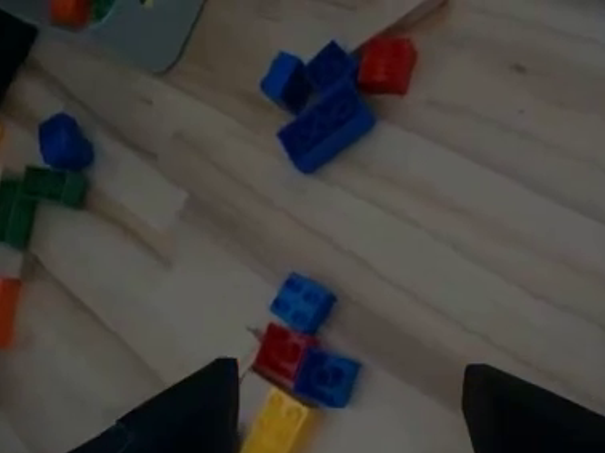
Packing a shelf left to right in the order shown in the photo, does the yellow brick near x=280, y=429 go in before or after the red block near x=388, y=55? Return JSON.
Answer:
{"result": "before"}
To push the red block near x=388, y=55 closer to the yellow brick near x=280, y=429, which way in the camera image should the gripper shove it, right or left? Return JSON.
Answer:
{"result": "left"}
